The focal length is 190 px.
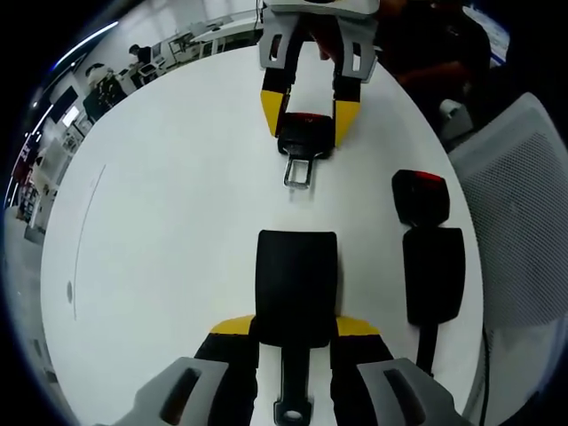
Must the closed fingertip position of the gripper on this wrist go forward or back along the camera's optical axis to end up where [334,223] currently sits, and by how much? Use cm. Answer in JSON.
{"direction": "forward", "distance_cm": 3.7}

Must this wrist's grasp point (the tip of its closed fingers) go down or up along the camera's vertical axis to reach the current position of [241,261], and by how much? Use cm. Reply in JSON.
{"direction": "up", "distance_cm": 3.0}

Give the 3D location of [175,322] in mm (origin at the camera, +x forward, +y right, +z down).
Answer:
(127, -103, 87)

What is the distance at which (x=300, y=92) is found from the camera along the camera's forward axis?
218mm

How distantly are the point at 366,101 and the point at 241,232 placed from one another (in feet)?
0.798

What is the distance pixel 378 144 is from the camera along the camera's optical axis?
0.181 meters

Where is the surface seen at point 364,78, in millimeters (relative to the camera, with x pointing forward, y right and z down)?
(110, 60, -120)

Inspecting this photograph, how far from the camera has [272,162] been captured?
17.5 cm

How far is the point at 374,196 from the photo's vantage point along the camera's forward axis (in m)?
0.159

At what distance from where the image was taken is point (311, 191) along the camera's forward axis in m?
0.163

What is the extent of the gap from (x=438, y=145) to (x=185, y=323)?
359 millimetres

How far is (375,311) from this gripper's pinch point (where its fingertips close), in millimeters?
65

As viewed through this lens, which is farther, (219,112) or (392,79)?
(392,79)

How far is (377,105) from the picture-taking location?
208 mm

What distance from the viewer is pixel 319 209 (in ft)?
0.515

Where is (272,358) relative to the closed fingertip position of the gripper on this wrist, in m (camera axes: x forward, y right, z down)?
(0.002, -0.017, 0.044)

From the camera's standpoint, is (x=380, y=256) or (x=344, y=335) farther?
(x=380, y=256)

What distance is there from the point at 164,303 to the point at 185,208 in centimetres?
9.4

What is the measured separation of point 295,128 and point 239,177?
0.071m

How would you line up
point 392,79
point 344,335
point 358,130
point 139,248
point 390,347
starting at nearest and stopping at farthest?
point 344,335, point 390,347, point 139,248, point 358,130, point 392,79

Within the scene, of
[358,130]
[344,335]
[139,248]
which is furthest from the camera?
[358,130]

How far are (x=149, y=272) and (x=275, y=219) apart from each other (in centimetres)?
13.7

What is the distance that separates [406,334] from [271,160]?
0.204 m

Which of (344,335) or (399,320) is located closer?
(344,335)

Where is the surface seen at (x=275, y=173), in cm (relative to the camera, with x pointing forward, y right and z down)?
(17.1, -1.4, -4.8)

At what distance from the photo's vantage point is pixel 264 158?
177 millimetres

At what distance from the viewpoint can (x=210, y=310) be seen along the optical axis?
0.132m
